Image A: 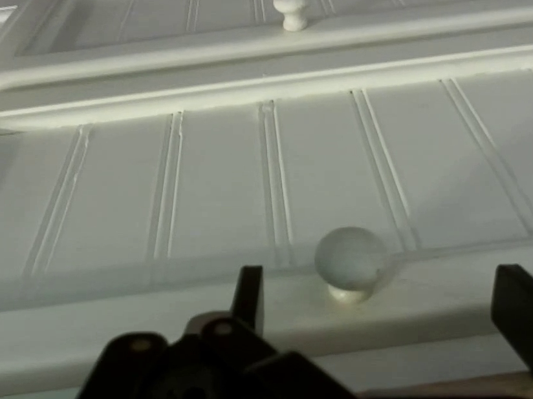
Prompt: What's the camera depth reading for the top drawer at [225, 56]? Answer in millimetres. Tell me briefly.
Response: Depth: 326 mm.

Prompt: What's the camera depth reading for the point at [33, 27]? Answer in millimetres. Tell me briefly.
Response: Looks like 401 mm.

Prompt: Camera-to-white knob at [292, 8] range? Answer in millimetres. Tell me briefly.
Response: I'd estimate 319 mm.

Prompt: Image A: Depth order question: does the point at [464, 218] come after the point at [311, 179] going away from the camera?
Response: nope

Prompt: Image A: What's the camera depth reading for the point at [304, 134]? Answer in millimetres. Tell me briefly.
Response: Roughly 268 mm.

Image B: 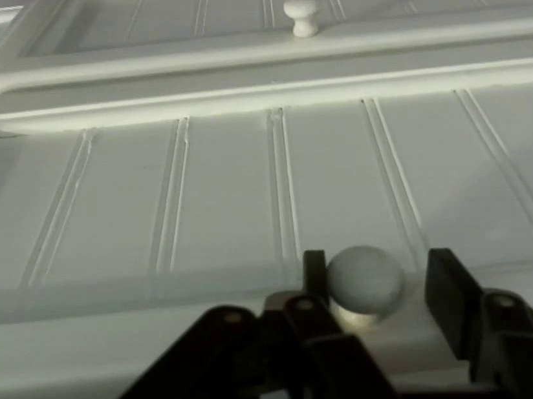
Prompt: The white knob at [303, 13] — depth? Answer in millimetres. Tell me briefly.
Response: Maybe 311 mm.

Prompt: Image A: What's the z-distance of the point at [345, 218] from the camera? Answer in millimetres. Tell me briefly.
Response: 219 mm from the camera.

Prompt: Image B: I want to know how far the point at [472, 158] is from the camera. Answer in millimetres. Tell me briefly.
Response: Roughly 236 mm.

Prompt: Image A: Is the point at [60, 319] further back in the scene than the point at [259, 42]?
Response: nope

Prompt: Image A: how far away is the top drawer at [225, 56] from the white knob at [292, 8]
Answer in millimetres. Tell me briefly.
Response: Approximately 54 mm.

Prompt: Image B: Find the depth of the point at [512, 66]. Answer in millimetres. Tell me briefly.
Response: The depth is 276 mm.

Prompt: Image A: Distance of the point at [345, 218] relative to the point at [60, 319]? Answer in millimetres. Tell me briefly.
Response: ~127 mm

